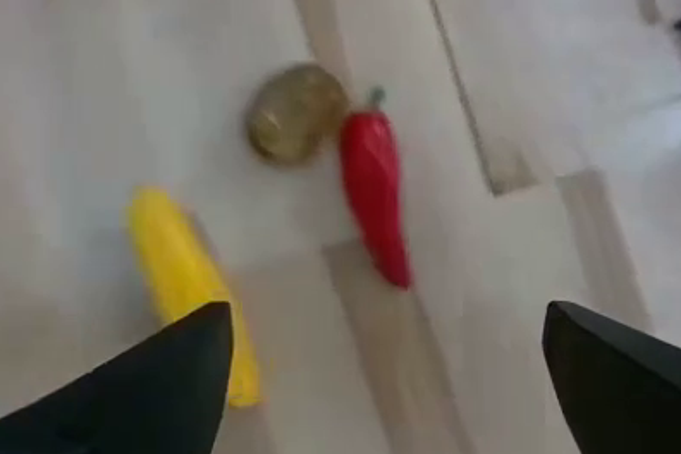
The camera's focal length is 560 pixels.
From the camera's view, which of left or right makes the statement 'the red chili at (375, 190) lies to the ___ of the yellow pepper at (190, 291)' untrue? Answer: left
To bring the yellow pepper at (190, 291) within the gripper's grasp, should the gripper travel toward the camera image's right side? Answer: no
